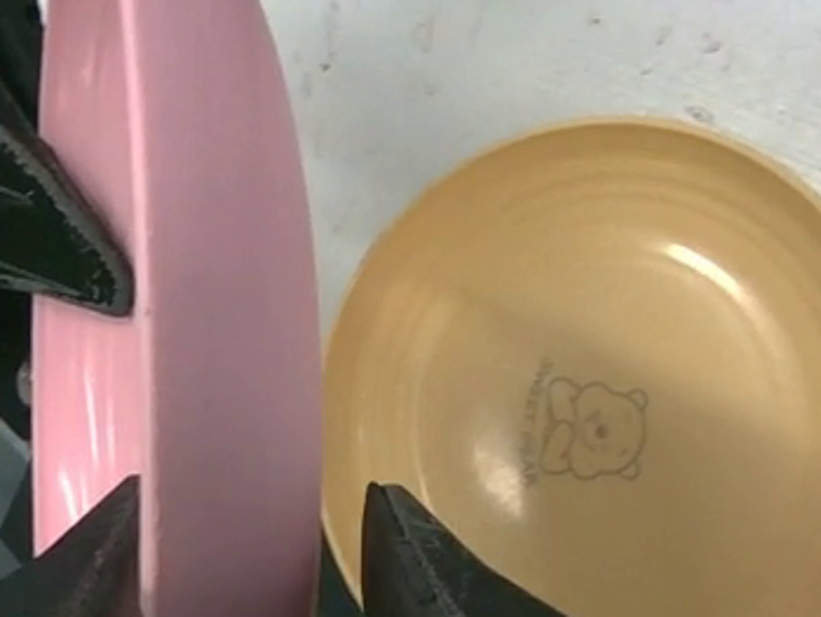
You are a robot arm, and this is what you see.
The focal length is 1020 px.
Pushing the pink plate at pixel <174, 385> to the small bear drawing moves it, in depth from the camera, farther
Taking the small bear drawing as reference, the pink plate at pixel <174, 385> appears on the left side in the photo.
